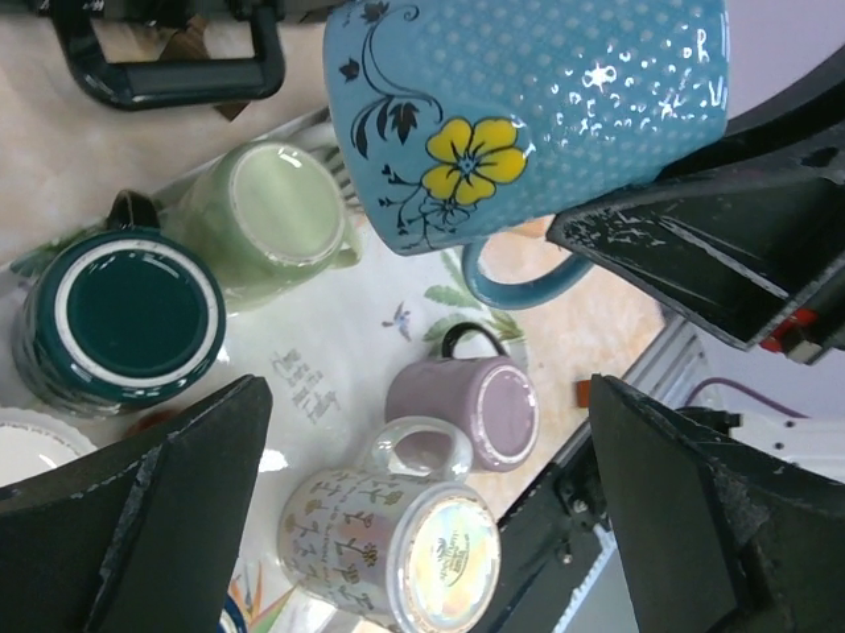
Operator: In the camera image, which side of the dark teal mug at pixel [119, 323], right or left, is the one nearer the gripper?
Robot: right
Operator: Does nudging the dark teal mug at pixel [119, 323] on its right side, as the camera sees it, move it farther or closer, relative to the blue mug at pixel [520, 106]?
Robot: farther
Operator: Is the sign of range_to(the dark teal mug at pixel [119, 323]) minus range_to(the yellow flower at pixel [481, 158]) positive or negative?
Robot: positive
